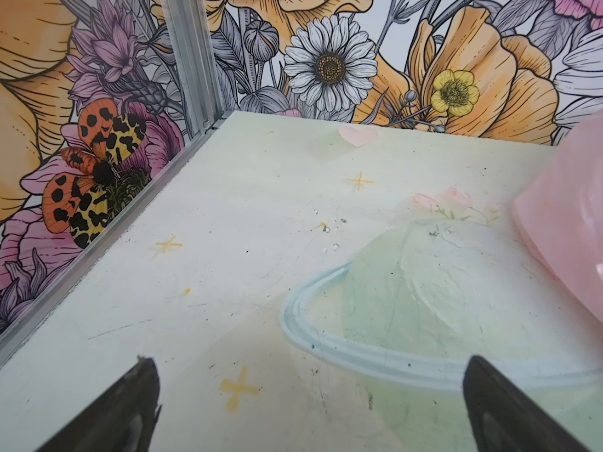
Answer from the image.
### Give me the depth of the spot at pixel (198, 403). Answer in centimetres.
roughly 19.3 centimetres

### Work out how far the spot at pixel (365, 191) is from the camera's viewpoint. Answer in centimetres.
roughly 32.1 centimetres

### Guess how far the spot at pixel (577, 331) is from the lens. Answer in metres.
roughly 0.212 metres

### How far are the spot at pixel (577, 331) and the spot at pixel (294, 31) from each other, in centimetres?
roughly 41.2 centimetres

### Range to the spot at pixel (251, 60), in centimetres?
roughly 43.7 centimetres

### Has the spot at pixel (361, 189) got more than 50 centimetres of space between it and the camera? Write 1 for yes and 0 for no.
0

